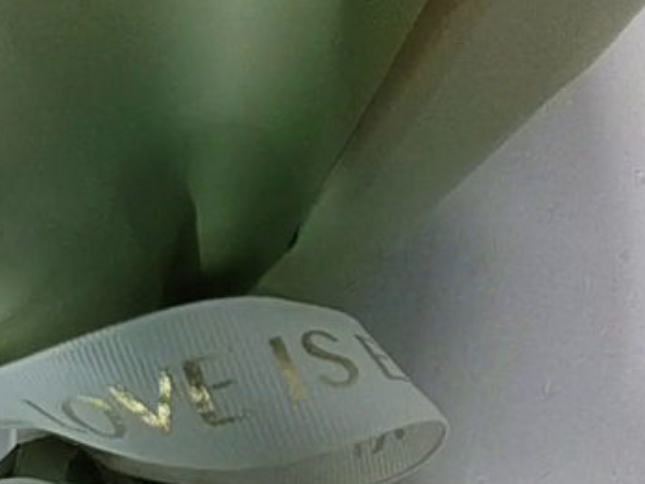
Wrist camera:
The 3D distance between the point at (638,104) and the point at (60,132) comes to 133 millimeters.
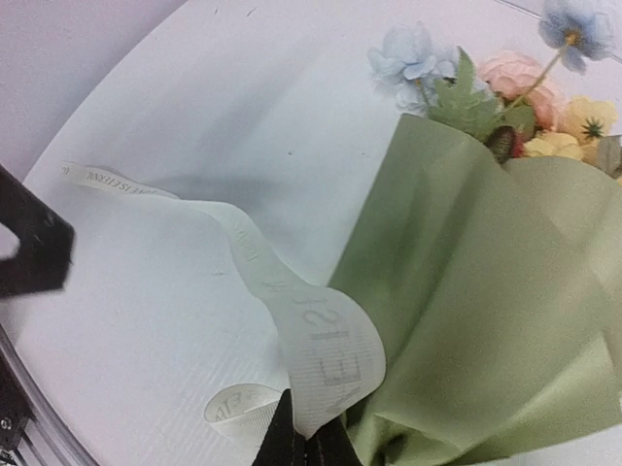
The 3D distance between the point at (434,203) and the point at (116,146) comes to 335 millimeters.
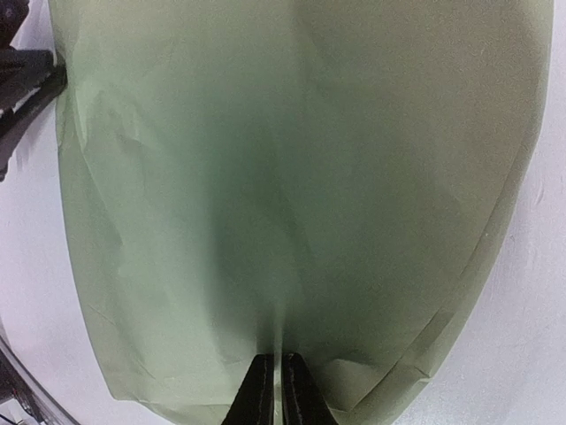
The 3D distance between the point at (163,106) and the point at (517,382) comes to 146 millimeters.
